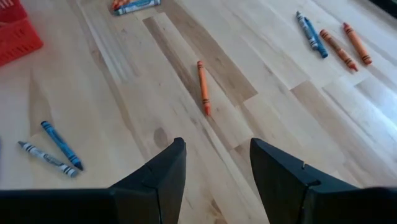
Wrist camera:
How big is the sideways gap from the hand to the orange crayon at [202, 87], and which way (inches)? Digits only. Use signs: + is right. -0.4
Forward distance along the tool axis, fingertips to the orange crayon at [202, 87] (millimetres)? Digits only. 191
